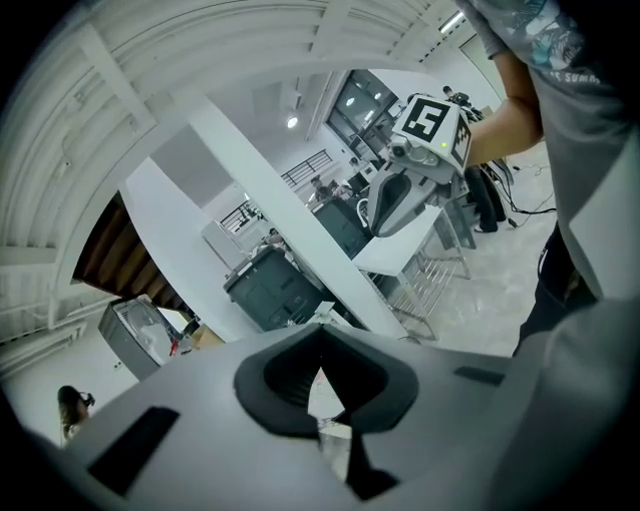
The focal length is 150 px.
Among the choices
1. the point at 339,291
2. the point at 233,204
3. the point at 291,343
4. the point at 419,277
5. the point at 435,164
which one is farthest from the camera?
the point at 233,204

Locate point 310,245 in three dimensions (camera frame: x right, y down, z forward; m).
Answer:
(-0.056, -0.056, 0.876)

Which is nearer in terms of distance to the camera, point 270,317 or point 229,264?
point 270,317

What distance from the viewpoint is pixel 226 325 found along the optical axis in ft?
3.194

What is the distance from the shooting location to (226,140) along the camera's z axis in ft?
2.362

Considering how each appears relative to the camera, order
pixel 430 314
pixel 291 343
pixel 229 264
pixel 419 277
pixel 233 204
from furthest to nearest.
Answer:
pixel 233 204 → pixel 229 264 → pixel 419 277 → pixel 430 314 → pixel 291 343

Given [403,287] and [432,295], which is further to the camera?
[432,295]

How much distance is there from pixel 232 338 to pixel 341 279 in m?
0.915

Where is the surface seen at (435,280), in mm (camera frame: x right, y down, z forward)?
(1097, 236, 1220)

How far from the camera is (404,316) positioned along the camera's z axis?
110.9cm

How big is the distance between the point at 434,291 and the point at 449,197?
1.384 meters

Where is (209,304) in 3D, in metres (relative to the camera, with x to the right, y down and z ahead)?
(-0.849, 0.376, 0.979)

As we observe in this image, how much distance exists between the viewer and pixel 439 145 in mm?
118

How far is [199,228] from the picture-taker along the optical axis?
6.417 feet

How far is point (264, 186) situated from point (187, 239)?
1298 millimetres

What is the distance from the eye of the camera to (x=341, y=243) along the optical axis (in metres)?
1.391

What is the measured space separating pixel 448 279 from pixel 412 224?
69.7cm

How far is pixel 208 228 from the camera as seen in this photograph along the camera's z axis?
1.848 metres

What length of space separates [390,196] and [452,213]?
1.905 m

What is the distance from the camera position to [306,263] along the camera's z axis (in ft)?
2.970

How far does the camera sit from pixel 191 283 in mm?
941

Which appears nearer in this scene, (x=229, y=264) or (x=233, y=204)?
(x=229, y=264)

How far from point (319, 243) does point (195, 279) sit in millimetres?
1068
